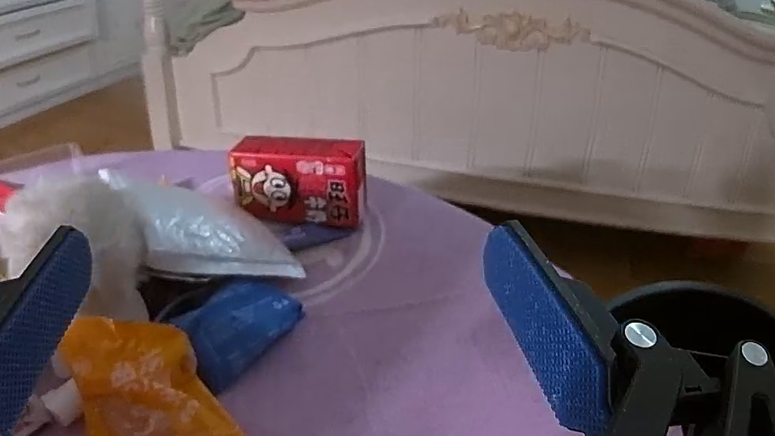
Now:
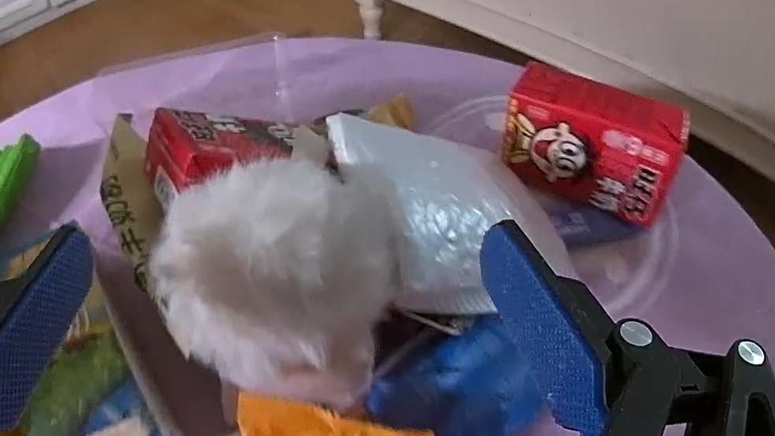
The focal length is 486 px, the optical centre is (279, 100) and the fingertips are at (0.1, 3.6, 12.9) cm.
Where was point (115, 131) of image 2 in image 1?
out of view
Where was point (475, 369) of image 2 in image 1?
[211, 306]
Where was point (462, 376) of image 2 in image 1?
[202, 310]
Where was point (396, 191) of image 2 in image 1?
[140, 199]
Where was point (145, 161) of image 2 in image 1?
out of view
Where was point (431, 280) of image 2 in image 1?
[167, 247]
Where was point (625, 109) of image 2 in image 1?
[309, 146]
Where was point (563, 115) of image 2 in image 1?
[265, 159]
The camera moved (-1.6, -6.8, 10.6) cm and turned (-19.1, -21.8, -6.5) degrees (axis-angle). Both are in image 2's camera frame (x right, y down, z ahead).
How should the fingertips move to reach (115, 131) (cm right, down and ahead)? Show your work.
In image 1: out of view, so can't triangulate
Estimated depth ≈ 22.4 cm
Right of the camera ≈ -7.9 cm
Down from the camera ≈ 1.5 cm
From the fingertips = (right, down, depth) − fingertips = (-7.9, 1.5, 22.4) − (0.1, 3.6, 12.9) = (-8.0, -2.1, 9.5) cm
Would the fingertips close on that exact spot? no
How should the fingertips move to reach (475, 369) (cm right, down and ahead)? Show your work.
In image 1: (211, 306)
Lens distortion: too large to triangulate
Estimated depth ≈ 14.0 cm
Right of the camera ≈ 6.8 cm
Down from the camera ≈ 9.3 cm
From the fingertips = (right, down, depth) − fingertips = (6.8, 9.3, 14.0) − (0.1, 3.6, 12.9) = (6.7, 5.7, 1.1) cm
Would the fingertips close on that exact spot? no
